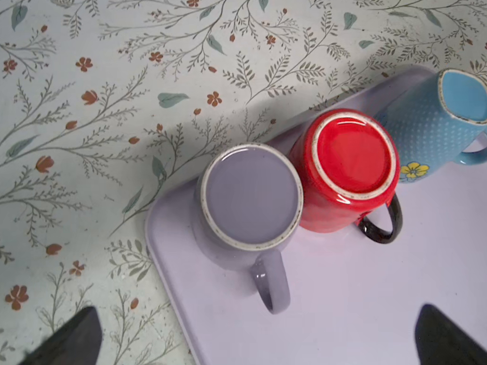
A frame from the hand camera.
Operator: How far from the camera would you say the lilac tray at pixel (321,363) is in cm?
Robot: About 26.7 cm
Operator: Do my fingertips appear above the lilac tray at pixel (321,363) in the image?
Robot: Yes
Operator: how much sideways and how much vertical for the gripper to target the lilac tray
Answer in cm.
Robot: 5.6 cm right; 18.7 cm down
